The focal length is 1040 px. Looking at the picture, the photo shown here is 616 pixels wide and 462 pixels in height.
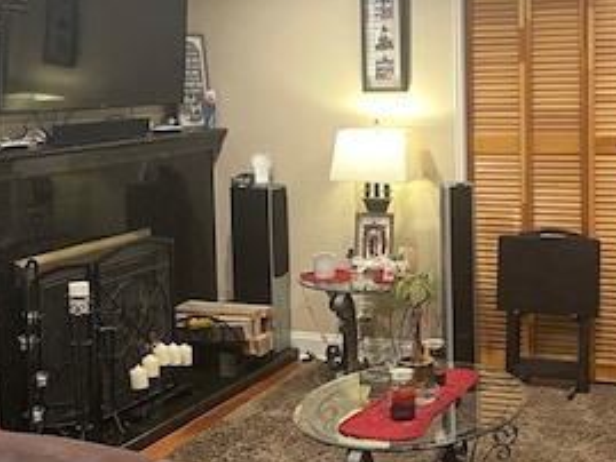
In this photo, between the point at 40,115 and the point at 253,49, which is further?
the point at 253,49

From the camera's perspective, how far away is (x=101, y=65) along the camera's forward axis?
15.3ft

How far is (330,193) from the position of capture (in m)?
5.48

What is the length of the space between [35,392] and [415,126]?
2260 mm

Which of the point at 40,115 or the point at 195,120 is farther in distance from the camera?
the point at 195,120

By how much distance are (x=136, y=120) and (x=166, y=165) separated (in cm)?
31

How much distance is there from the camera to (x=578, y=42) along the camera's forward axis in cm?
488

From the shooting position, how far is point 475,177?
5216 mm

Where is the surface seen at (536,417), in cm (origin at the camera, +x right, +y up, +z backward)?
(99, -80, -458)

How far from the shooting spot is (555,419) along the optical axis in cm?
454

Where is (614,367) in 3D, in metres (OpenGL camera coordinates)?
(1.48, -0.65, -5.06)

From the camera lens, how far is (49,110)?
449 centimetres

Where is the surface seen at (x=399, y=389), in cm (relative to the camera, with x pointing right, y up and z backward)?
(30, -51, -344)

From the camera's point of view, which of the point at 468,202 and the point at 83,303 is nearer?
the point at 83,303

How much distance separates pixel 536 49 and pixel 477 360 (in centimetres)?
159

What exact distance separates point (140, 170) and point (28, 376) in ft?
4.13

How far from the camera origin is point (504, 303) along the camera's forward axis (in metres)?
5.01

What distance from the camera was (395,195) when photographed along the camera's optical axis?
533cm

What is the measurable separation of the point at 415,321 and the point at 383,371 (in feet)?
4.42

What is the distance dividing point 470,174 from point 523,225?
36 centimetres

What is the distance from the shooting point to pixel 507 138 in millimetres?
5108
